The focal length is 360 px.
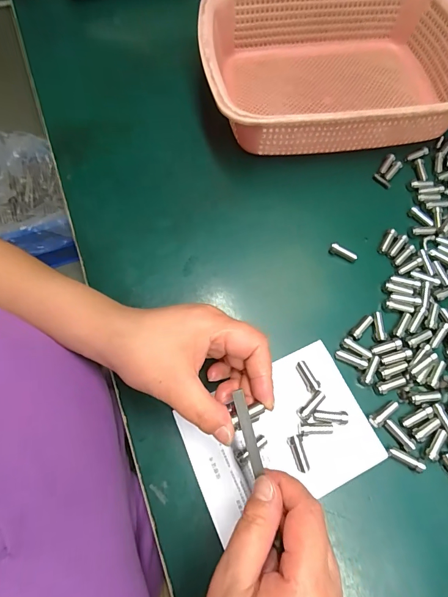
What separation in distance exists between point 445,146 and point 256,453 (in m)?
0.40

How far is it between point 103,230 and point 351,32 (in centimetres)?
40.7

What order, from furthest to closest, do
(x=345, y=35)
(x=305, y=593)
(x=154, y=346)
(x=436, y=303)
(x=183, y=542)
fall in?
(x=345, y=35), (x=436, y=303), (x=183, y=542), (x=154, y=346), (x=305, y=593)

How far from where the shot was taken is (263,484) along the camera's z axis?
0.710ft

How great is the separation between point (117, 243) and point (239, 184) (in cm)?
14.3

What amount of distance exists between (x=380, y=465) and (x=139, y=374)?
7.93 inches

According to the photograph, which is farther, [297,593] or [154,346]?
[154,346]

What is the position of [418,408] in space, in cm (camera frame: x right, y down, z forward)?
(16.0, 9.0, 29.1)

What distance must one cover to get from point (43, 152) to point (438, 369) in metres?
1.18

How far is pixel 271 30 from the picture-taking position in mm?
434

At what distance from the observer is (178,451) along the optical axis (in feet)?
0.94

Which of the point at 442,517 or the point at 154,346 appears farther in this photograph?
the point at 442,517

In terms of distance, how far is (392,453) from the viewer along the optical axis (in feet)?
0.92

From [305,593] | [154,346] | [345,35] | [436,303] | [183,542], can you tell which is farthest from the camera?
[345,35]

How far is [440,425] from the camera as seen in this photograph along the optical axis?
0.29 m

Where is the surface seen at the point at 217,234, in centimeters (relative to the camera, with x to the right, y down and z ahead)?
(-0.6, -6.6, 36.1)

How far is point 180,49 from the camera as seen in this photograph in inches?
22.02

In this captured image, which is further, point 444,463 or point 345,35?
point 345,35

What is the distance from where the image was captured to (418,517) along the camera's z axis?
269 mm

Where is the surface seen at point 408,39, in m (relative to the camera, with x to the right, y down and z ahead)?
(0.241, -0.338, 0.439)

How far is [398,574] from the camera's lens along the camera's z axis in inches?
10.17

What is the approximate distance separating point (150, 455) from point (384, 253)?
27.9cm

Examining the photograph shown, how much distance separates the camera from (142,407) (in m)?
0.29
